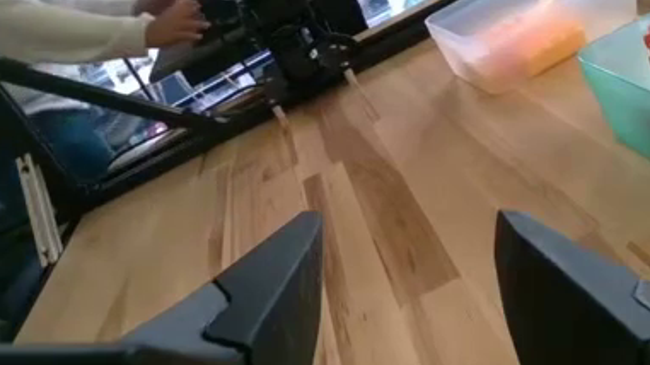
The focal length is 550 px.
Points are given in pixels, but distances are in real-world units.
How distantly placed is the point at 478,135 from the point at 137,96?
0.47 metres

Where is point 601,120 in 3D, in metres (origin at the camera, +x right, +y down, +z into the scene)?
(0.212, -0.048, 0.408)

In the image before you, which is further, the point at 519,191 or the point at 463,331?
the point at 519,191

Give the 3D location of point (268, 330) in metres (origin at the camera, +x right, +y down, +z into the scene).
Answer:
(-0.006, 0.017, 0.068)

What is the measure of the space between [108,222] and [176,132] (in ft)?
0.56

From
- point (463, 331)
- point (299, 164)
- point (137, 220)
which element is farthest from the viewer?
point (137, 220)

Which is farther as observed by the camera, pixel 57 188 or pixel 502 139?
pixel 57 188

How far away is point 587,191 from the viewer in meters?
0.35

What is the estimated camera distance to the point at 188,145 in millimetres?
771

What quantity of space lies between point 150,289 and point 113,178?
1.067ft

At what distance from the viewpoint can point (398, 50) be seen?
2.454 feet

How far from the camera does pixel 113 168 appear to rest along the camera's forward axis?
0.84 meters

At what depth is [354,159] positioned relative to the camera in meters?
0.55

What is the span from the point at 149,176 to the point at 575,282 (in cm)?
76.2

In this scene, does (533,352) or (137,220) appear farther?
(137,220)

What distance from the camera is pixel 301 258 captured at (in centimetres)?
8.4

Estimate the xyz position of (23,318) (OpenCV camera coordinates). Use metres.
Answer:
(-0.307, 0.137, 0.599)

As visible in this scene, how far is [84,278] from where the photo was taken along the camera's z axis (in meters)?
0.61

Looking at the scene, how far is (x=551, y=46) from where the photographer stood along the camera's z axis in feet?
1.62

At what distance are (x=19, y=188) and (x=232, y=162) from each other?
1.058 ft

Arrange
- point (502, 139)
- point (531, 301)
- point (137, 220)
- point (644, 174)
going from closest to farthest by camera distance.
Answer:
point (531, 301)
point (644, 174)
point (502, 139)
point (137, 220)

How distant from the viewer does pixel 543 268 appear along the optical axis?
8.3cm

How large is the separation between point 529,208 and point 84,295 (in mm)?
440
